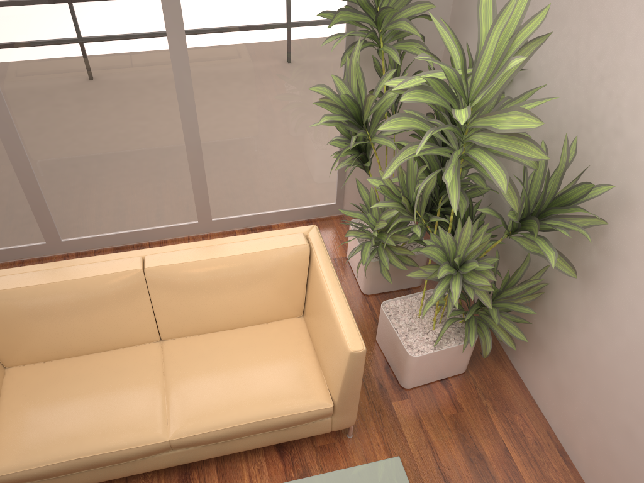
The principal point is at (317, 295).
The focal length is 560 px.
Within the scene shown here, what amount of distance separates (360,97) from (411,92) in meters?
0.89

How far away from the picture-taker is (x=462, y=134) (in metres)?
2.12

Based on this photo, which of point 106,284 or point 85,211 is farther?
point 85,211

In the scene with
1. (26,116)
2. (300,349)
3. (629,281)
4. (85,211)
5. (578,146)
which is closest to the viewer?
(629,281)

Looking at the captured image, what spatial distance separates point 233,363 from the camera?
2737mm

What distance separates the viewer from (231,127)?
3496 mm

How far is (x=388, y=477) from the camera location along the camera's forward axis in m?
2.20

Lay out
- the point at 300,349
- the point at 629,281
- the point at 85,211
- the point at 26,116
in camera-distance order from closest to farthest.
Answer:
the point at 629,281
the point at 300,349
the point at 26,116
the point at 85,211

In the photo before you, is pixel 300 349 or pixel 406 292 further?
pixel 406 292

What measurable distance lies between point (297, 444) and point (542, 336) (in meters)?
1.42

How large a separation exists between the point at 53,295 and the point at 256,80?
68.1 inches

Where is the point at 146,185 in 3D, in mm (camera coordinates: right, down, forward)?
(-1125, -722, 3637)

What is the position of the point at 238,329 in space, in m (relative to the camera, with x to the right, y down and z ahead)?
(-0.42, 0.18, 2.91)

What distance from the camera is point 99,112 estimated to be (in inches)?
127

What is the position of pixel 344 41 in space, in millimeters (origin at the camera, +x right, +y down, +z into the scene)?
(157, -1505, 3285)

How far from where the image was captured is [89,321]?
264cm

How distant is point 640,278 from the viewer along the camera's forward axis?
2218 mm

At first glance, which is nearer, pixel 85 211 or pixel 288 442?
pixel 288 442

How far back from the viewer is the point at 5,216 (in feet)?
11.6

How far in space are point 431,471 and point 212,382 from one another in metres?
1.19

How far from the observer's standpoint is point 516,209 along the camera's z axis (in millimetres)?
2123

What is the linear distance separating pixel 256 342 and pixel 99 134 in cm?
163

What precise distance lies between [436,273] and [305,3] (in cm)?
176
